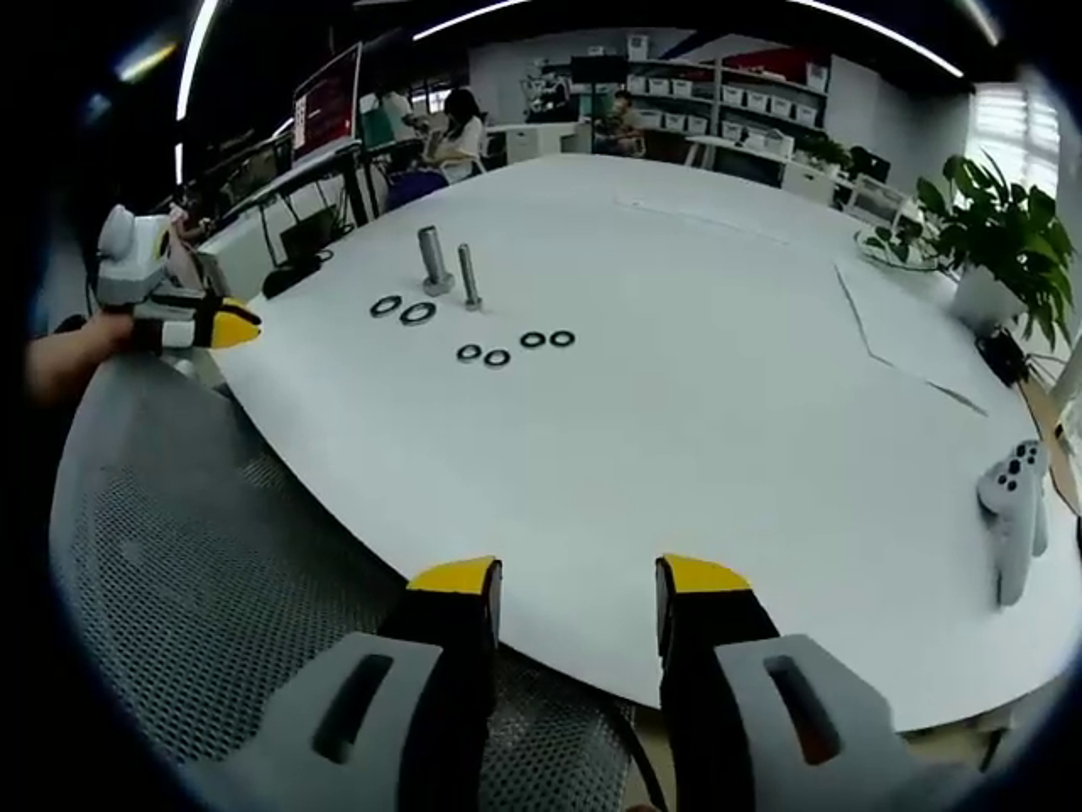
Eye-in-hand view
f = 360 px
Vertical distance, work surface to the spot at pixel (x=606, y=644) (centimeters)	0
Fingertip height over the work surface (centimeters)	3
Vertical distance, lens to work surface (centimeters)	17
